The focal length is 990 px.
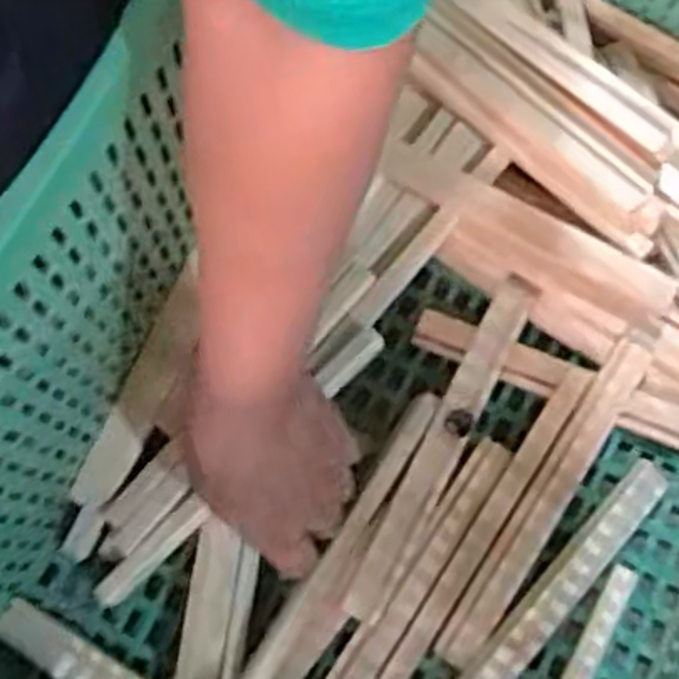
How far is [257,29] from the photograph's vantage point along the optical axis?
0.314 meters

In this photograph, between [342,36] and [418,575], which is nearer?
[342,36]

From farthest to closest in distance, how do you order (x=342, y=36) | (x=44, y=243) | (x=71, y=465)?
(x=71, y=465) → (x=44, y=243) → (x=342, y=36)

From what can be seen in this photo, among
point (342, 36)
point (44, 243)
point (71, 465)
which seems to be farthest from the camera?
point (71, 465)

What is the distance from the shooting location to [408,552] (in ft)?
2.042

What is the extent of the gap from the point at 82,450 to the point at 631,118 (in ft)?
1.293

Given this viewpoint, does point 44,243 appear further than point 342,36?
Yes

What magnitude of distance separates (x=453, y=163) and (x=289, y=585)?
29.1 cm

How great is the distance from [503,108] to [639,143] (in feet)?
0.297

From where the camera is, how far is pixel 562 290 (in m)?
0.652

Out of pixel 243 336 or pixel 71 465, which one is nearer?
pixel 243 336

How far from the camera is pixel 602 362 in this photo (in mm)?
657

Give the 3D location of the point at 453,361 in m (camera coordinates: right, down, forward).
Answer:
(0.076, 0.014, 0.657)

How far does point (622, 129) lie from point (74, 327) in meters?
0.351

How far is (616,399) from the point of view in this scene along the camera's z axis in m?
0.628

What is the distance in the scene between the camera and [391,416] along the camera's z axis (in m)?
0.668

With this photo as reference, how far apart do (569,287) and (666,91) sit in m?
0.160

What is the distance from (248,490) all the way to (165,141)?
18.5 centimetres

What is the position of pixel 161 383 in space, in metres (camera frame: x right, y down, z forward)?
(-0.110, 0.027, 0.622)

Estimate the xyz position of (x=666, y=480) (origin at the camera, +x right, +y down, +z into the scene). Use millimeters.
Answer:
(213, 92, 647)

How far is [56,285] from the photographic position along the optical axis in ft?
1.475

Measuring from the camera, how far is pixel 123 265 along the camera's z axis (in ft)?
1.685

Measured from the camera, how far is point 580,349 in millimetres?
661
